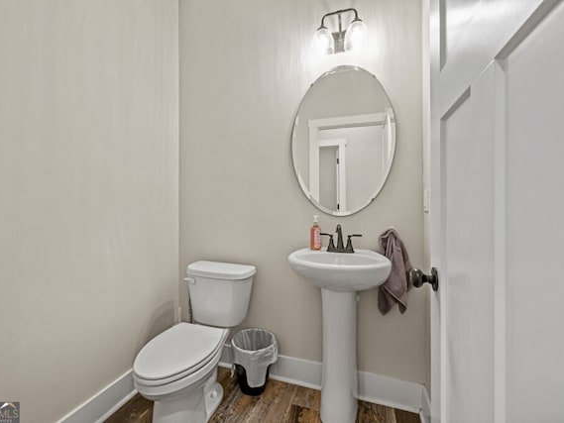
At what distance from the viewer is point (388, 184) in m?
1.68

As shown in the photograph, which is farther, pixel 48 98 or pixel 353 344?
pixel 353 344

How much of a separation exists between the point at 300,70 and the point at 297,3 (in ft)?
1.37

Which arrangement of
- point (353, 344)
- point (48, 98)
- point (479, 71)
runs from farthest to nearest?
1. point (353, 344)
2. point (48, 98)
3. point (479, 71)

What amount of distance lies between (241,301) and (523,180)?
163 centimetres

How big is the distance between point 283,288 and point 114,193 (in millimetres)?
1155

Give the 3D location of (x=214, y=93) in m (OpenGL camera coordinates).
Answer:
(-0.47, 0.83, -2.03)

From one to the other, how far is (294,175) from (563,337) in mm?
1600

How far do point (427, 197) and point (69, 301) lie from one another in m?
1.82

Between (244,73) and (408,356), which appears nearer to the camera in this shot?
(408,356)

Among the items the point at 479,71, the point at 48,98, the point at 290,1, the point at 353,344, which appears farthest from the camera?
the point at 290,1

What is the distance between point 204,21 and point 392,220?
187 centimetres

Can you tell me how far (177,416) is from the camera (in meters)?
1.30

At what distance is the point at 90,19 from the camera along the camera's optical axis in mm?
1461

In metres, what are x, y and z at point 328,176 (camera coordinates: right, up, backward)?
(0.28, 0.21, -1.80)

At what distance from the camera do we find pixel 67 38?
135 cm

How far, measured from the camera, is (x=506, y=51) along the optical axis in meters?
0.41

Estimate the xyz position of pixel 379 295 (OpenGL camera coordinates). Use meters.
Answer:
(0.54, -0.47, -1.65)

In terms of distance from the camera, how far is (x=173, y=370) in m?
1.22

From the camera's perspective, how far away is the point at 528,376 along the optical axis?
37cm

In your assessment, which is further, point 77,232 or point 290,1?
point 290,1

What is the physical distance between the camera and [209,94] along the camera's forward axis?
2046mm

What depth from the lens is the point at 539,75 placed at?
344mm
